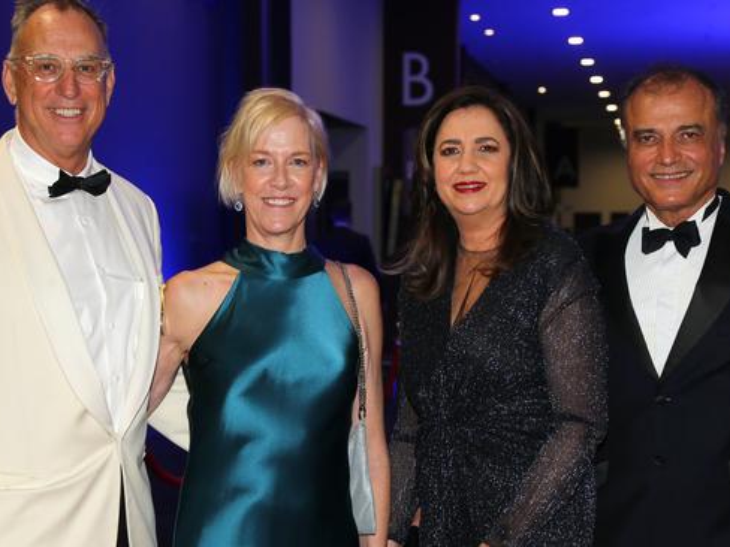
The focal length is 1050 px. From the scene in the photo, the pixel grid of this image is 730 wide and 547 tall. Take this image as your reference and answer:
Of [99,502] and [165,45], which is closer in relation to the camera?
[99,502]

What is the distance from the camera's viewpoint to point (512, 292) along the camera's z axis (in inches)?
95.3

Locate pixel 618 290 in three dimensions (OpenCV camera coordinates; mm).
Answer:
(620, 42, 2557)

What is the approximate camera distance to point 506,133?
2527 mm

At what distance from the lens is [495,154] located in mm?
2518

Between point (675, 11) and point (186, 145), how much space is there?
7.35 meters

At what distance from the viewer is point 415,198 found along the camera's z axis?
2.80m

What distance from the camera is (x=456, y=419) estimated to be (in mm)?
2461

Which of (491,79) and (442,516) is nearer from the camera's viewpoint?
(442,516)

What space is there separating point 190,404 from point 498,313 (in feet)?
2.48

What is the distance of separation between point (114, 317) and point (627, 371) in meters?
1.19

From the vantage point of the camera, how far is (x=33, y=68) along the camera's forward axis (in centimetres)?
245

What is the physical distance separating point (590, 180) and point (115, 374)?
27.9 meters

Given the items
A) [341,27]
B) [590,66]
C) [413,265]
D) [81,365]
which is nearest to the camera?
[81,365]

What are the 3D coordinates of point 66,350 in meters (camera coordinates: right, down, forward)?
(-0.62, 0.16, 2.23)

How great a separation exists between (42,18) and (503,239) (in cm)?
119

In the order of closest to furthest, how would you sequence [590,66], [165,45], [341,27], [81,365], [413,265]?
[81,365] < [413,265] < [165,45] < [341,27] < [590,66]

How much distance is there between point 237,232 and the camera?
8.45 metres

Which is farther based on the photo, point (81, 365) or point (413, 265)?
point (413, 265)

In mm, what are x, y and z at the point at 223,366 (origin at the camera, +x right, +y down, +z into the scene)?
(-324, 215, 2432)

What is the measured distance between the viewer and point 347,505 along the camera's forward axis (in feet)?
8.32

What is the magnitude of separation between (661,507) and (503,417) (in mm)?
448

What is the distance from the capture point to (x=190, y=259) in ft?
25.9
